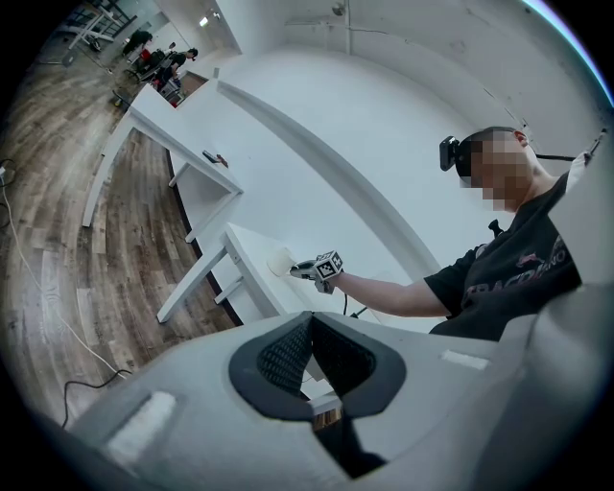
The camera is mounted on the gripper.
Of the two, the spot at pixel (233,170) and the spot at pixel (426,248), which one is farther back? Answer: spot at pixel (233,170)
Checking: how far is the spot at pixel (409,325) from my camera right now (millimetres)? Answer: 808
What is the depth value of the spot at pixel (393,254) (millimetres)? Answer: 917
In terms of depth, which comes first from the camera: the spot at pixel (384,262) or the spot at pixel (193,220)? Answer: spot at pixel (384,262)
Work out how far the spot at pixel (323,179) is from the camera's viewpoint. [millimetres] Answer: 1079
